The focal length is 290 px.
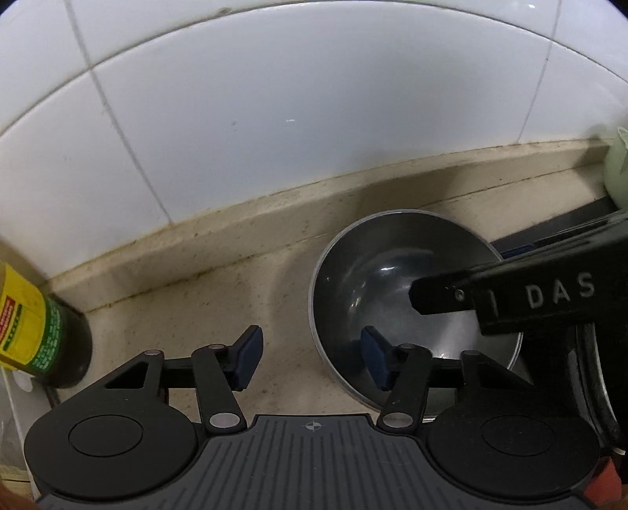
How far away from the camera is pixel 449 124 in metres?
0.184

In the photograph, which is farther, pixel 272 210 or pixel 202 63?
pixel 272 210

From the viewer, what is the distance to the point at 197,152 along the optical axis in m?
0.148

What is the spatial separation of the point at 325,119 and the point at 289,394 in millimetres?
165

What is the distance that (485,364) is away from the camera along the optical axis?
81mm

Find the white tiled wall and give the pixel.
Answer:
(314, 117)

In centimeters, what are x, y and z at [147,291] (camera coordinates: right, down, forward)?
(-13.0, 1.9, 20.4)

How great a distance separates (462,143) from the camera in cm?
20.5

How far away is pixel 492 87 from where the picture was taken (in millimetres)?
161

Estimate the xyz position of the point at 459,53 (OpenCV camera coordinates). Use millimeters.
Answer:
(95, -138, 134)

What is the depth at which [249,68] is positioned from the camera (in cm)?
11.8

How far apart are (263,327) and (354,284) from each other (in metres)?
0.070

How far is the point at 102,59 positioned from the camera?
82 mm

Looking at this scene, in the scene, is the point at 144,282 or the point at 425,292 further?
the point at 144,282

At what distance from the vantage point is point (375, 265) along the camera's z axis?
0.502 ft

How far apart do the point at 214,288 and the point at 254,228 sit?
0.175ft

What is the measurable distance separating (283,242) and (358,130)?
0.096 meters

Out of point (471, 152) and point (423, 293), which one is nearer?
point (423, 293)
